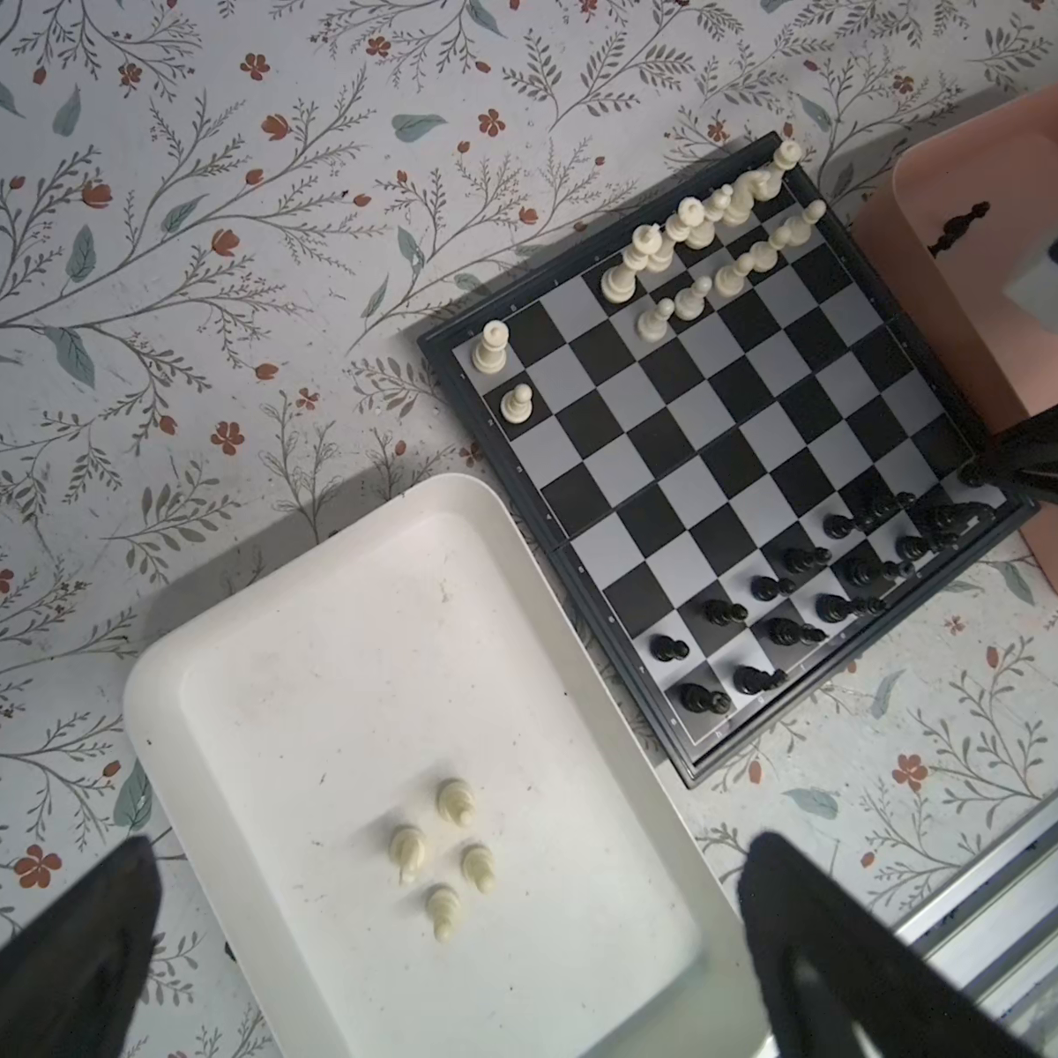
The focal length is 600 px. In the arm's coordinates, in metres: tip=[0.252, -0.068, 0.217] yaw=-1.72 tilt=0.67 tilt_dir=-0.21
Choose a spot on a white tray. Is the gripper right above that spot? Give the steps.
White tray: pixel (398, 666)
Where the gripper would land: (422, 729)
Error right in the image: about -0.012 m
Error up in the image: about 0.028 m
Image right, in the arm's axes = (cos(yaw), sin(yaw)) = (cos(-1.72), sin(-1.72)) = (-0.149, -0.989)
Image up, in the arm's axes = (-sin(yaw), cos(yaw)) = (0.989, -0.149)
Move = error right * image right + error up * image up = -0.012 * (-0.149, -0.989) + 0.028 * (0.989, -0.149) = (0.029, 0.008) m
New position = tip + move = (0.252, -0.068) + (0.029, 0.008) = (0.281, -0.060) m
Distance to move = sqrt(0.029^2 + 0.008^2) = 0.030 m
Lined up (within 0.02 m)? 0.030 >= 0.02, so no
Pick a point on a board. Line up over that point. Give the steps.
Board: pixel (692, 446)
Where the gripper would land: (422, 729)
Error right in the image: about 0.140 m
Error up in the image: about 0.133 m
Image right, in the arm's axes = (cos(yaw), sin(yaw)) = (cos(-1.72), sin(-1.72)) = (-0.149, -0.989)
Image up, in the arm's axes = (-sin(yaw), cos(yaw)) = (0.989, -0.149)
Move = error right * image right + error up * image up = 0.140 * (-0.149, -0.989) + 0.133 * (0.989, -0.149) = (0.111, -0.158) m
New position = tip + move = (0.252, -0.068) + (0.111, -0.158) = (0.363, -0.226) m
Distance to move = sqrt(0.111^2 + (-0.158)^2) = 0.193 m
Lined up before moving (within 0.02 m)? 0.193 >= 0.02, so no
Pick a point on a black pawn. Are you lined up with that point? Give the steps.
Black pawn: pixel (669, 648)
Where the gripper would land: (422, 729)
Error right in the image: about 0.117 m
Error up in the image: about 0.036 m
Image right, in the arm's axes = (cos(yaw), sin(yaw)) = (cos(-1.72), sin(-1.72)) = (-0.149, -0.989)
Image up, in the arm's axes = (-sin(yaw), cos(yaw)) = (0.989, -0.149)
Move = error right * image right + error up * image up = 0.117 * (-0.149, -0.989) + 0.036 * (0.989, -0.149) = (0.018, -0.121) m
New position = tip + move = (0.252, -0.068) + (0.018, -0.121) = (0.270, -0.189) m
Distance to move = sqrt(0.018^2 + (-0.121)^2) = 0.122 m
Lined up (within 0.02 m)? 0.122 >= 0.02, so no
